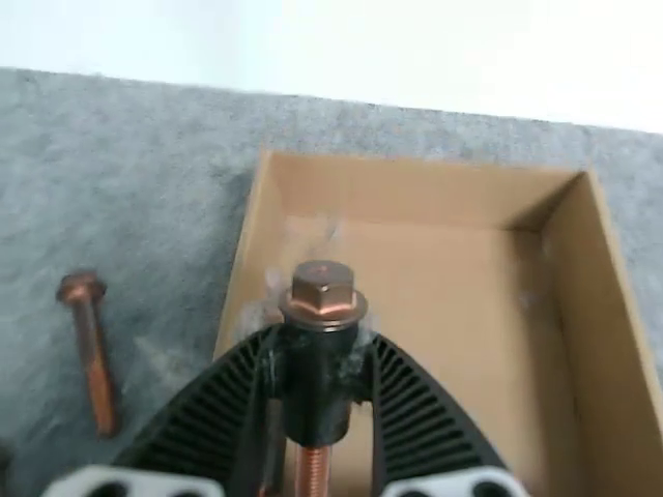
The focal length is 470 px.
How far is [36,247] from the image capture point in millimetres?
255

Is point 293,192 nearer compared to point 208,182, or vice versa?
point 293,192

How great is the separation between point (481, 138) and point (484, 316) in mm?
125

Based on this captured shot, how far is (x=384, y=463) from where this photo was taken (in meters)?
0.083

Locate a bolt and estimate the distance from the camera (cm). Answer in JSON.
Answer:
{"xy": [326, 293], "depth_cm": 10.3}

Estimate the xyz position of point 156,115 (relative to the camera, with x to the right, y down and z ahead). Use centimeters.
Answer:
(-12.4, -8.9, 31.3)

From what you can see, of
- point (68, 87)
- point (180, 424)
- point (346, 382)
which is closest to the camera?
point (180, 424)

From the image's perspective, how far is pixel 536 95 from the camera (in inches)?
11.45

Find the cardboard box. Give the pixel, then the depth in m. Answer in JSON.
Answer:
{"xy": [580, 312], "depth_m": 0.216}

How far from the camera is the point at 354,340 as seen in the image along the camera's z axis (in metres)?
0.110

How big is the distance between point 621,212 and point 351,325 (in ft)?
0.770

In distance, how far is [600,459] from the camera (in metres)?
0.189

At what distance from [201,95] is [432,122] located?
0.159 meters

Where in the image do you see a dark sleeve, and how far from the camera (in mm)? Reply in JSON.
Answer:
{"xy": [312, 386], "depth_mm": 108}

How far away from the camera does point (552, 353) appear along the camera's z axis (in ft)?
0.734

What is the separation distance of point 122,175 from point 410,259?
7.09 inches

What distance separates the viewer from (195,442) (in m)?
0.084

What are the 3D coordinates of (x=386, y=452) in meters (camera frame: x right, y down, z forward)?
(0.008, 0.037, 0.085)

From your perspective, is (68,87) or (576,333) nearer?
(576,333)

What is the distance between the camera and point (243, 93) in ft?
1.056
